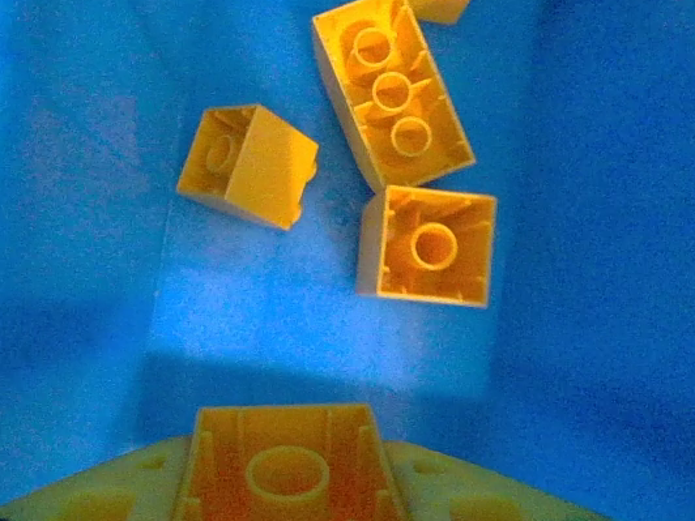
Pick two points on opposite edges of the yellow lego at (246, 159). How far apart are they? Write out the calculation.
True size ≈ 4.2 cm
Edges: (194, 141), (307, 182)
Apparent size = √((307 - 194)² + (182 - 141)²) = 120 px
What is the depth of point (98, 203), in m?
0.127
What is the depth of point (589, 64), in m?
0.154
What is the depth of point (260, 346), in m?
0.184
